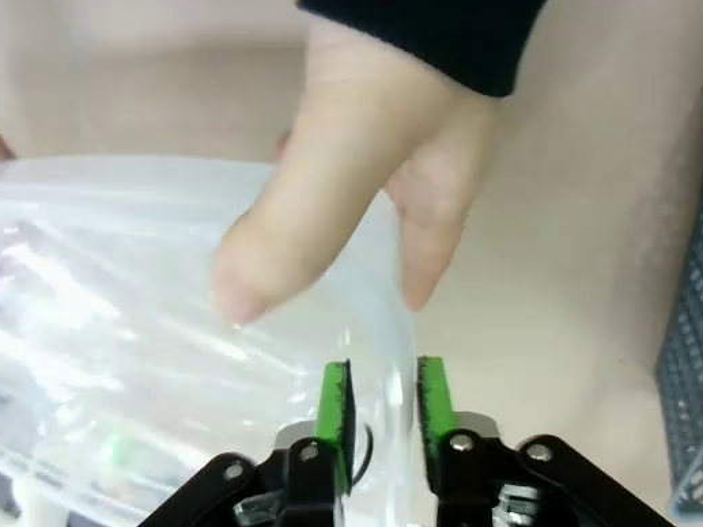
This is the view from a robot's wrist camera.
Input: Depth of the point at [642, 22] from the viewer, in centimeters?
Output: 21.7 centimeters
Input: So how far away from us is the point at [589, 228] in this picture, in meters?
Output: 0.289 meters
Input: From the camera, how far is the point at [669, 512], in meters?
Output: 0.235 meters
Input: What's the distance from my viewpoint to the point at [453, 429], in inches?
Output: 4.6 inches
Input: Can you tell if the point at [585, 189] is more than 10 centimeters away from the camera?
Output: Yes
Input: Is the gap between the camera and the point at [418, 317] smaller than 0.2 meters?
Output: No
